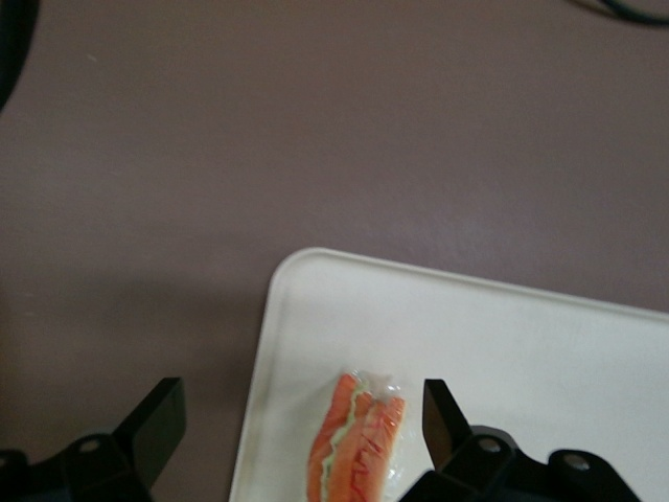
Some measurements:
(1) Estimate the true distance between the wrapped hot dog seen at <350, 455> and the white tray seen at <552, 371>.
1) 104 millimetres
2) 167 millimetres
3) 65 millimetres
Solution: 2)
